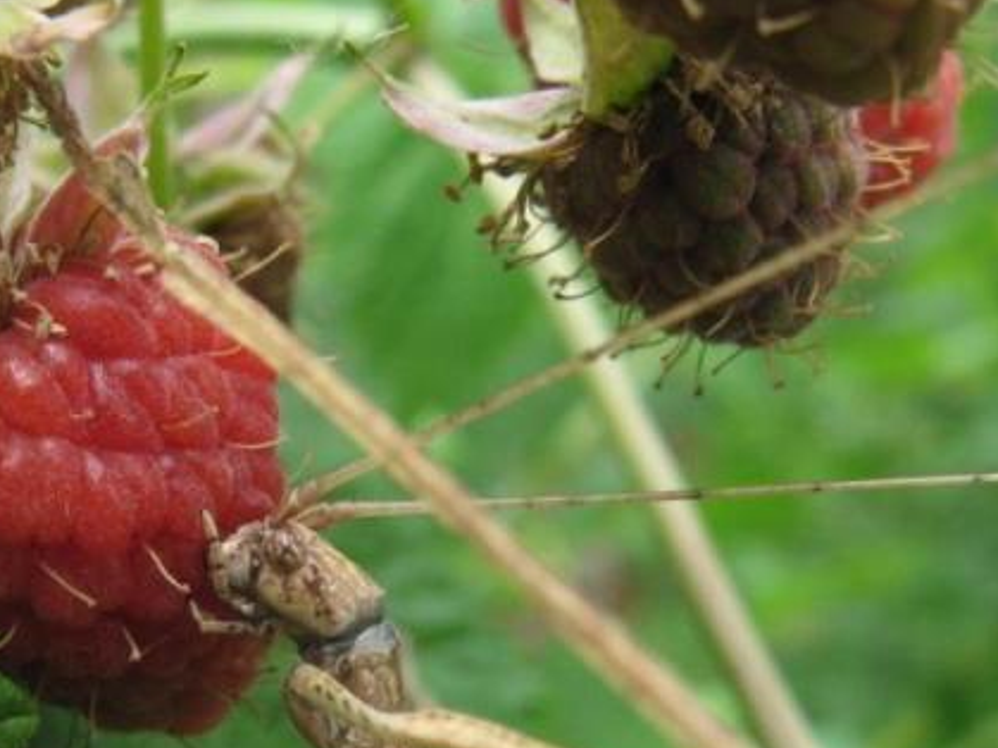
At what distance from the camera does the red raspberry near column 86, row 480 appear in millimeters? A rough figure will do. Approx. 127 mm
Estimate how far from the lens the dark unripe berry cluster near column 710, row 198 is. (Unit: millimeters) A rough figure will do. Approx. 131 mm
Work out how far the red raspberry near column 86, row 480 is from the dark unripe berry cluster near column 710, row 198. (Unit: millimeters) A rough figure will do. Approx. 29 mm
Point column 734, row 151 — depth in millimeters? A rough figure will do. Approx. 131 mm
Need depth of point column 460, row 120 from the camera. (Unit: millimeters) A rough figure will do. Approx. 133 mm
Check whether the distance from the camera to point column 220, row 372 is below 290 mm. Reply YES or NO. YES
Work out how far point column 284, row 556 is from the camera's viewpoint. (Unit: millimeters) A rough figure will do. Approx. 133 mm
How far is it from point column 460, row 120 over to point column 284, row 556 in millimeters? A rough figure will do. Approx. 20 mm
